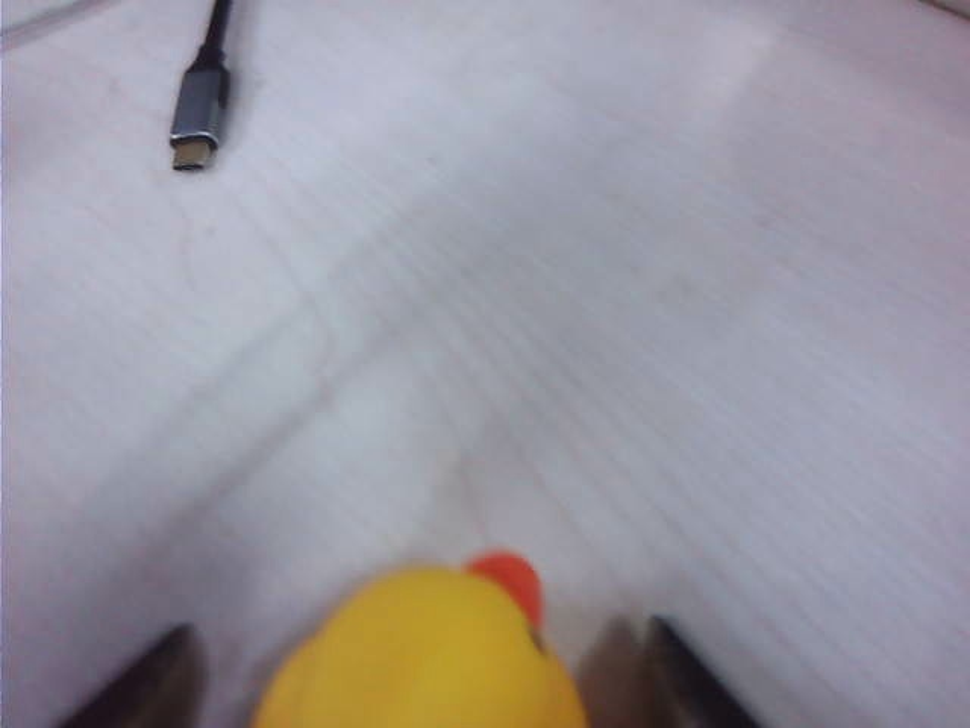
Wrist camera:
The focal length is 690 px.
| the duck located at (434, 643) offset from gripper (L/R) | right by 0.1 inches |
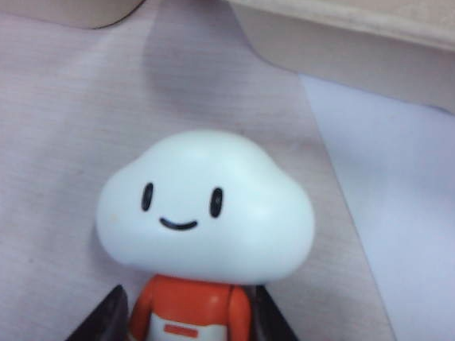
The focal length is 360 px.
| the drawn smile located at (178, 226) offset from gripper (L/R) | left by 0.1 inches |
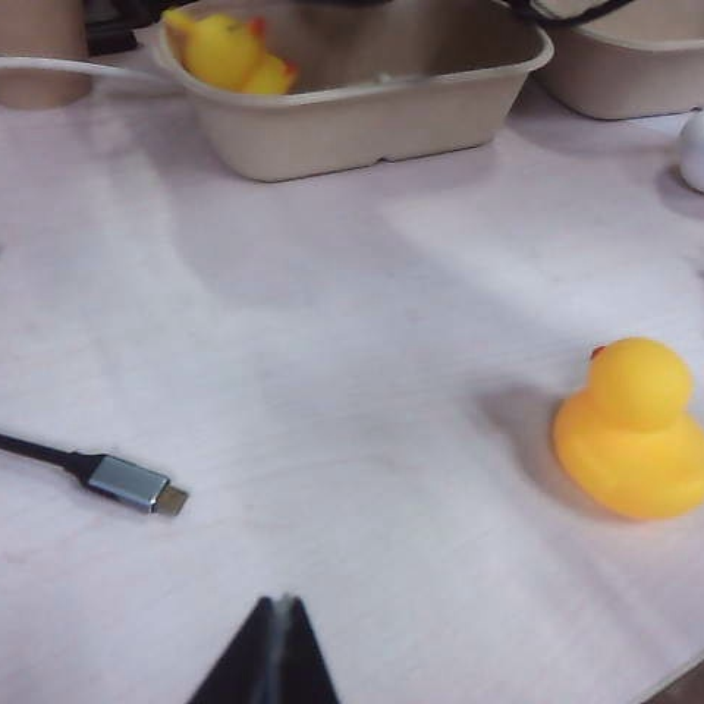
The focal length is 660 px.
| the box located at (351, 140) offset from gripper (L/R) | right by 0.3 inches |
